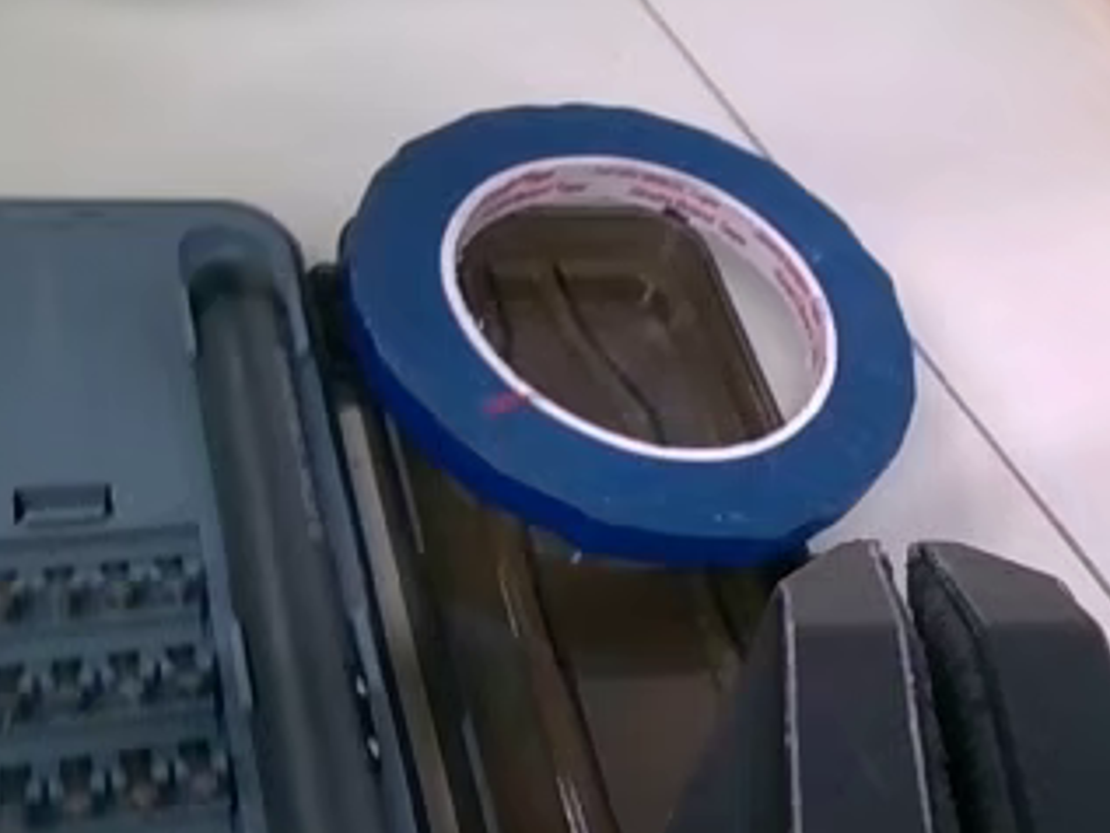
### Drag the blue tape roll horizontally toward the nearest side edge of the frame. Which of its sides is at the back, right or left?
left

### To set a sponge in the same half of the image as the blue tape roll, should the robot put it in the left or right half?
right

